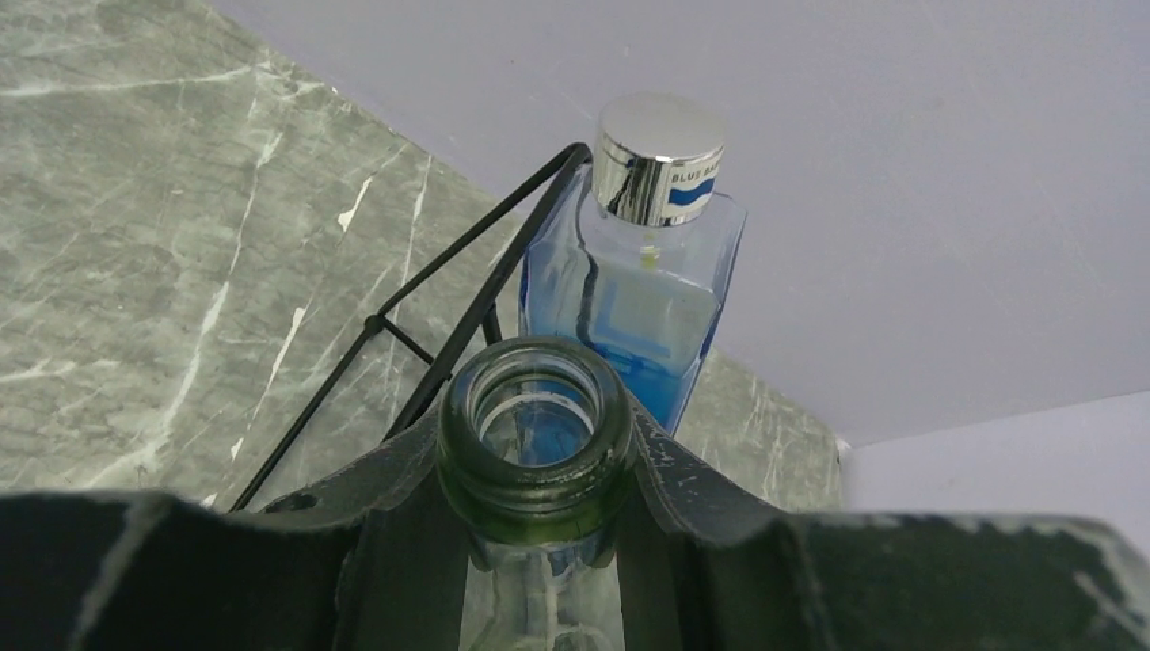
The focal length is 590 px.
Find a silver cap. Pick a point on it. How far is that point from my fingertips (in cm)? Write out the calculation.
Where the fingertips would meet: pixel (549, 398), depth ≈ 14.9 cm
Silver cap: pixel (661, 134), depth ≈ 15.0 cm
Forward = object depth - fingertip depth = 15.0 - 14.9 = 0.1 cm
Right of the fingertips ≈ 2.9 cm
Down from the fingertips ≈ -6.7 cm
Distance = √(forward² + right² + down²) = √(0.1² + 2.9² + (-6.7)²) = 7.3 cm
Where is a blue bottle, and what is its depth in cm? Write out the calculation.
Position in the image: (628, 261)
Opposite edges: (550, 214), (727, 286)
Apparent size = √((727 - 550)² + (286 - 214)²) = 191 px
True size ≈ 5.7 cm
Distance from the camera = focal length · true size / apparent size = 590 · 5.7 / 191 = 17.6 cm
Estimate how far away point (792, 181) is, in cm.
42.1
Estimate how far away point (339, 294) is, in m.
0.357
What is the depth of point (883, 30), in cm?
32.5
